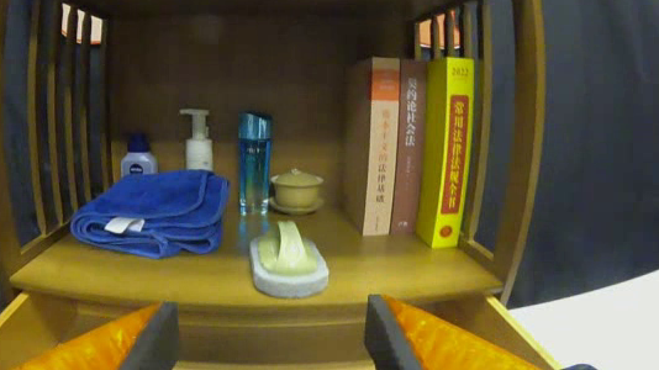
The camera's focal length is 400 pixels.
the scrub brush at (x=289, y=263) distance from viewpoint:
40.1 cm.
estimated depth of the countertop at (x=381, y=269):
47.0 cm.
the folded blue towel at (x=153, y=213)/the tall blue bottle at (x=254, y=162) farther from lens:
The tall blue bottle.
